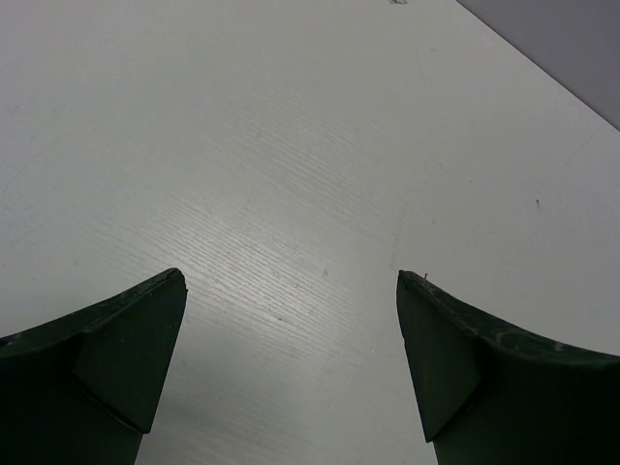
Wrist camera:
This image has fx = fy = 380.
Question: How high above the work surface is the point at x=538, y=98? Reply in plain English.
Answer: Measured up from the work surface, the point at x=538, y=98 is at 0.0cm.

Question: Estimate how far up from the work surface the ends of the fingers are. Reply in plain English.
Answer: To bring its tips level with the work surface, the hand must descend 14.1cm.

